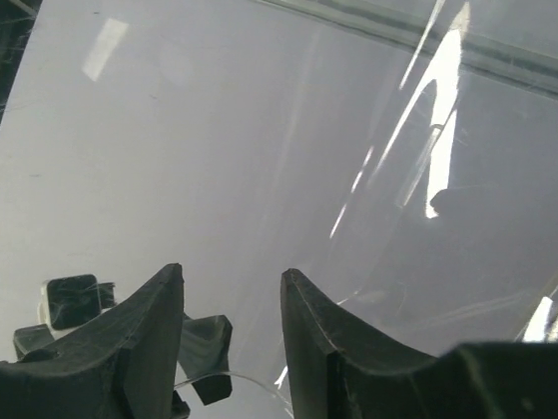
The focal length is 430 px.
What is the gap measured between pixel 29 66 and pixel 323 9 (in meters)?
0.434

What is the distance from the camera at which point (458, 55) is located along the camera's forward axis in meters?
0.536

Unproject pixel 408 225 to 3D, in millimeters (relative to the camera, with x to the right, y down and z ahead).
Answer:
(158, 20, 548)

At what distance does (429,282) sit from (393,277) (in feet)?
0.140

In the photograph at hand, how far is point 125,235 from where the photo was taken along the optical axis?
593 mm

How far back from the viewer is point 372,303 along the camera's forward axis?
21.75 inches

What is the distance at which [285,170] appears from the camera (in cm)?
56.5

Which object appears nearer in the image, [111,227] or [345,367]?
[345,367]

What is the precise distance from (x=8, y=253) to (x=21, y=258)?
0.024m

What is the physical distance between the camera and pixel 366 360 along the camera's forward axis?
0.071 metres

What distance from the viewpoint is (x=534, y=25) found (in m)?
0.508

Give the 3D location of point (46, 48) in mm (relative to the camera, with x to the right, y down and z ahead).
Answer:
(-345, -238, 615)

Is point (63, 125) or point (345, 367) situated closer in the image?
point (345, 367)

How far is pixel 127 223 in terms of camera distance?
59.3 cm

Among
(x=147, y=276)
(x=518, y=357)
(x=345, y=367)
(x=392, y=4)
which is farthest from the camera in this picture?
(x=147, y=276)

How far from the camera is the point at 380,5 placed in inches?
21.09

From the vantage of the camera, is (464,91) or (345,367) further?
(464,91)

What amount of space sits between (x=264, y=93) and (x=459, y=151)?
0.827ft

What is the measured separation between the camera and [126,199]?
1.949 ft

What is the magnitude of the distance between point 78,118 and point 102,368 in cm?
62.6

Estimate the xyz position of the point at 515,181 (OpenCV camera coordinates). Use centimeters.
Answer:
(27.7, -3.2, 53.5)

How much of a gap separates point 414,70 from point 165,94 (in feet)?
1.065

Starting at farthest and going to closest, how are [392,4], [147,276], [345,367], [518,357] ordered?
1. [147,276]
2. [392,4]
3. [345,367]
4. [518,357]
